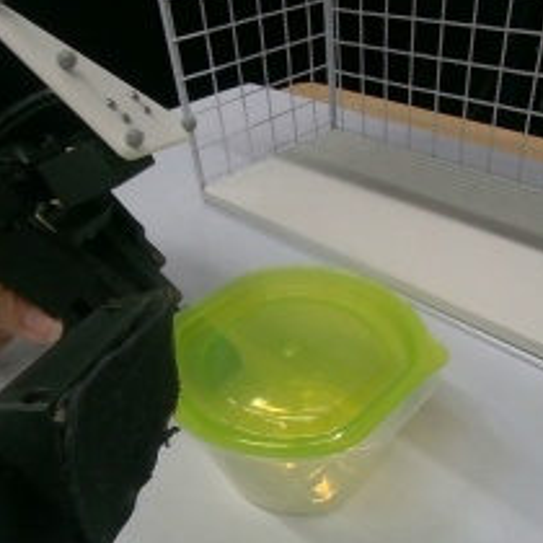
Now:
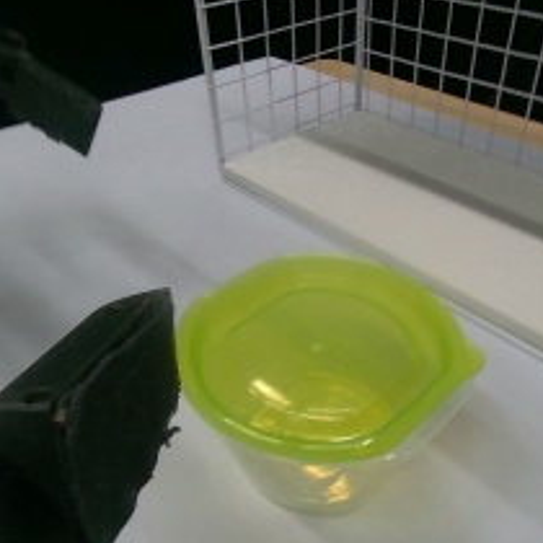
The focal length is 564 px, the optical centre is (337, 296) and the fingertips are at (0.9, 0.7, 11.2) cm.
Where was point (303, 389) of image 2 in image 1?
[277, 391]
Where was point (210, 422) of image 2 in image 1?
[190, 430]
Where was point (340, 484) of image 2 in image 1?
[322, 485]
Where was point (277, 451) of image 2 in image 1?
[256, 451]
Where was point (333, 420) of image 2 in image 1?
[307, 418]
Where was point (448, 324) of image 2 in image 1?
[414, 323]
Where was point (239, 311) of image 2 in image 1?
[215, 323]
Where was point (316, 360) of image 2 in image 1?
[289, 364]
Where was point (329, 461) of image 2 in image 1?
[304, 456]
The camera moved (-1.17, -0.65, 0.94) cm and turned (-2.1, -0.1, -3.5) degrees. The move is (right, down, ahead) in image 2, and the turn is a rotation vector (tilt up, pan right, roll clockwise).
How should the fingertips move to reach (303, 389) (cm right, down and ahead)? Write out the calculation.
Same point in image 1: (277, 391)
Lens distortion: small
Without the rotation = (277, 391) rotated by (2.1, 0.1, 3.5) degrees = (273, 366)
Parallax in x = 273 - 303 = -30 px
Pixels from centre = 273 - 337 = -64 px
Depth = (focal length * move right - pixels from centre * move ahead) / parallax = (564 * (-1.17) - (-64) * 0.94) / (-30) = (-659.88 - (-60.16)) / (-30) = -599.72 / (-30) = 20.0 cm
Right of the camera = (x - centre x) * depth / focal length = (303 - 337) * 20.0 / 564 = -1.2 cm
Down from the camera = (y - centre y) * depth / focal length = (389 - 296) * 20.0 / 564 = 3.3 cm
Offset = (right, down, depth) - fingertips = (-1.2, 3.3, 20.0) - (0.9, 0.7, 11.2) = (-2.1, 2.6, 8.8) cm
If I closed now, would that point be between the fingertips? no
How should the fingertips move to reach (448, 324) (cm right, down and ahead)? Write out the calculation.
Same point in image 1: (414, 323)
Lens distortion: small
Without the rotation = (414, 323) rotated by (2.1, 0.1, 3.5) degrees = (414, 307)
Parallax in x = 414 - 448 = -34 px
Pixels from centre = 414 - 337 = 77 px
Depth = (focal length * move right - pixels from centre * move ahead) / parallax = (564 * (-1.17) - 77 * 0.94) / (-34) = (-659.88 - 72.38) / (-34) = -732.26 / (-34) = 21.5 cm
Right of the camera = (x - centre x) * depth / focal length = (448 - 337) * 21.5 / 564 = 4.2 cm
Down from the camera = (y - centre y) * depth / focal length = (324 - 296) * 21.5 / 564 = 1.1 cm
Offset = (right, down, depth) - fingertips = (4.2, 1.1, 21.5) - (0.9, 0.7, 11.2) = (3.3, 0.4, 10.3) cm
If I closed now, would that point be between the fingertips? no
